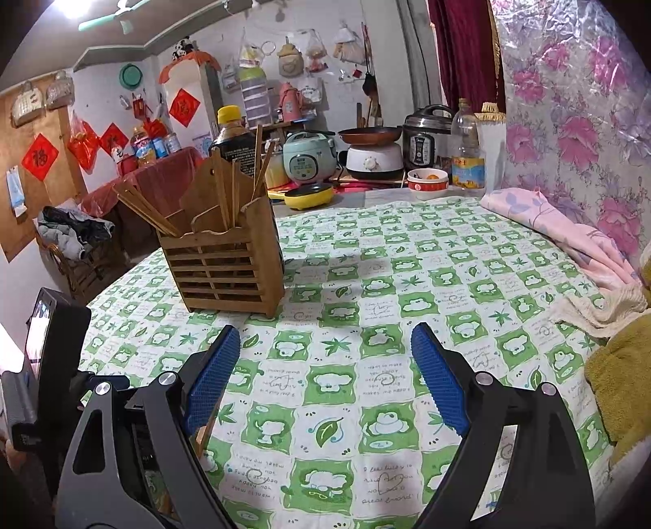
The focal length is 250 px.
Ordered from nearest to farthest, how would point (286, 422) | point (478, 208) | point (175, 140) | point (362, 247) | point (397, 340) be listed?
point (286, 422), point (397, 340), point (362, 247), point (478, 208), point (175, 140)

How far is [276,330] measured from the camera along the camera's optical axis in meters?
0.277

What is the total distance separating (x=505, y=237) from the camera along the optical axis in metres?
0.381

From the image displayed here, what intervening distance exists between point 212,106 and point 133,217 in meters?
1.357

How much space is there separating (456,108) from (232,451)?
47.78 inches

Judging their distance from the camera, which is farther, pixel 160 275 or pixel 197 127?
pixel 197 127

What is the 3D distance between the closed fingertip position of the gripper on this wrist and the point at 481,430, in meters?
0.093

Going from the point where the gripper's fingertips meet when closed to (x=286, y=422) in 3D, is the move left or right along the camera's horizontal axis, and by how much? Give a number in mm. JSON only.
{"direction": "left", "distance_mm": 34}

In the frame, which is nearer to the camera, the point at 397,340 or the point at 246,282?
the point at 397,340

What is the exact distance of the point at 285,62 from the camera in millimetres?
1830

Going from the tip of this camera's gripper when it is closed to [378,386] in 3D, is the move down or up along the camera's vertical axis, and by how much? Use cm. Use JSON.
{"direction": "down", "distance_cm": 7.2}

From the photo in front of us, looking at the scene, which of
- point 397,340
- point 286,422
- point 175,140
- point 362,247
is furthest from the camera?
point 175,140

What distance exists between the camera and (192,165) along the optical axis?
6.220 feet

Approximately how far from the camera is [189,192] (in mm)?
306

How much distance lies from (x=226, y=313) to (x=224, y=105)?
273.2cm

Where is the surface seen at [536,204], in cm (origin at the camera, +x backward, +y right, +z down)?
(-37.4, 43.7, -11.5)

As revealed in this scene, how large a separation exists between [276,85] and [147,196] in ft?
5.257

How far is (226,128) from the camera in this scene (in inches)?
11.59

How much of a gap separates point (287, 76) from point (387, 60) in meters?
0.963

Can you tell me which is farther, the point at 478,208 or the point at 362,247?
the point at 478,208

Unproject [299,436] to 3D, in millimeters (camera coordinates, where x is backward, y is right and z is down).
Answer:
(-159, -21, 137)

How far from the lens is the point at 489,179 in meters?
0.647

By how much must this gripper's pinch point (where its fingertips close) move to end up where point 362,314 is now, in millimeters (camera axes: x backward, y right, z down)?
(-152, 41, 25)

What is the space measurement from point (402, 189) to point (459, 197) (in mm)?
212

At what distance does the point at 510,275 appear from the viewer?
287 mm

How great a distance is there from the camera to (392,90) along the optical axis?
70.59 inches

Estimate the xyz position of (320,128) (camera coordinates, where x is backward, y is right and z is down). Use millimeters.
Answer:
(-2254, -55, -1311)
